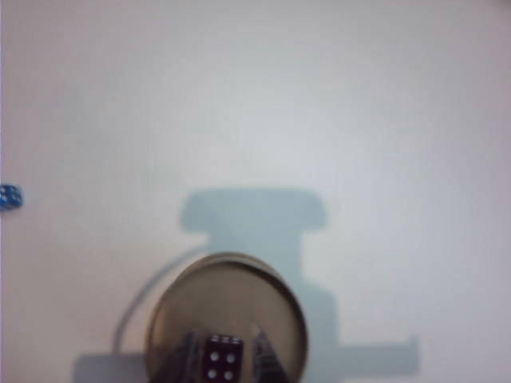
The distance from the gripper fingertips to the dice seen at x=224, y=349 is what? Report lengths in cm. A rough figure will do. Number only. 2
